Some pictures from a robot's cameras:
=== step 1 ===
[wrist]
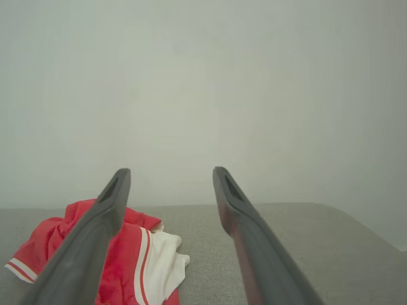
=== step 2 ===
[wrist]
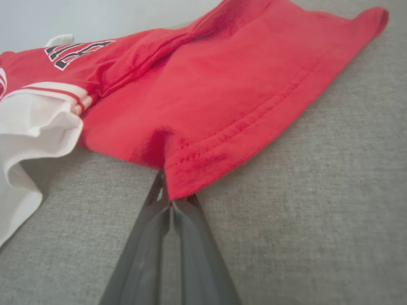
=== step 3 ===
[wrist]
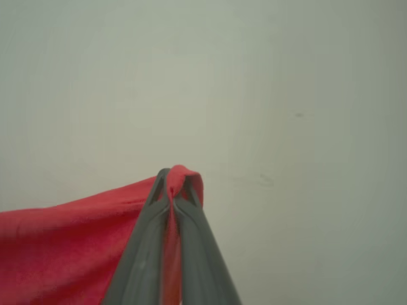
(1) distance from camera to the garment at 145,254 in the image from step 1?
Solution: about 10.2 inches
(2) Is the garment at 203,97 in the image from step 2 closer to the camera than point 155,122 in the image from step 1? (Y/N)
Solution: Y
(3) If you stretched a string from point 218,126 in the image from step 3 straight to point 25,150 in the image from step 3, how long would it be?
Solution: about 13.2 inches
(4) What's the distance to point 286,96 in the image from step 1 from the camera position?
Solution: about 23.0 inches
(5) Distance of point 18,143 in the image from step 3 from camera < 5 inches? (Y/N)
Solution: N
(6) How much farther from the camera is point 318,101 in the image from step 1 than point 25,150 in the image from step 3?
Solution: 10.3 inches
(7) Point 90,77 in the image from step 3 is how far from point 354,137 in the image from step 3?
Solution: about 18.0 inches
